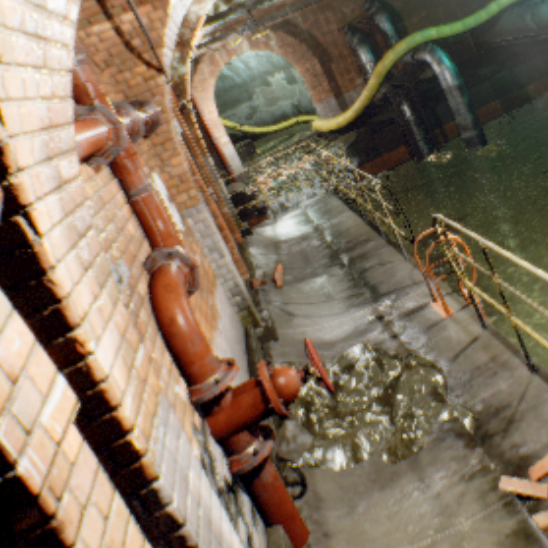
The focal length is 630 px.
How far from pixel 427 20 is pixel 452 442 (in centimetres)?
1921

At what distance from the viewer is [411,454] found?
4940 mm

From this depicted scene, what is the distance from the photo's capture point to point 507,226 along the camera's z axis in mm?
17555

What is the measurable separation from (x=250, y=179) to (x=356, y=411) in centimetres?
1673

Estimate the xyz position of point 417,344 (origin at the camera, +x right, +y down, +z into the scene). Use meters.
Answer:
(1.52, 0.72, 6.63)

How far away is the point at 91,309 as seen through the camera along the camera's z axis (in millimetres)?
2121

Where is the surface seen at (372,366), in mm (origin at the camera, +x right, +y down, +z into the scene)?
(962, 845, 6110)

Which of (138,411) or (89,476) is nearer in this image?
(89,476)

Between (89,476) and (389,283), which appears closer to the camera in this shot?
(89,476)

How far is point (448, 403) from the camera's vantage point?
5.42m

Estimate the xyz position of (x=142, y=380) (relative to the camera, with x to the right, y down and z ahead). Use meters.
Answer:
(-0.43, 0.34, 2.39)

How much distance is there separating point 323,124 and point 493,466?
1749 cm

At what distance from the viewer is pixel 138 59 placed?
20.2 feet

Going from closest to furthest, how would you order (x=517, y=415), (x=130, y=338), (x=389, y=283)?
(x=130, y=338) < (x=517, y=415) < (x=389, y=283)

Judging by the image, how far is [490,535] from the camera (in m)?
3.96

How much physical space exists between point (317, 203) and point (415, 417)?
9.65 meters

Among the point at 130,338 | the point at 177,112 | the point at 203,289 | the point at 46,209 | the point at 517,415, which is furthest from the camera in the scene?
the point at 177,112

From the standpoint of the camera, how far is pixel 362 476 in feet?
16.0

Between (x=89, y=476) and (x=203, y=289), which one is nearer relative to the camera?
(x=89, y=476)

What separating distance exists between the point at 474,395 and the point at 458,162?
15854 mm

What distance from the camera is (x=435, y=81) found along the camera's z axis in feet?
69.4

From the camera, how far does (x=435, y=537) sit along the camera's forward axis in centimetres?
414

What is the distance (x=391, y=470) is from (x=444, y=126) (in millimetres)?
16575
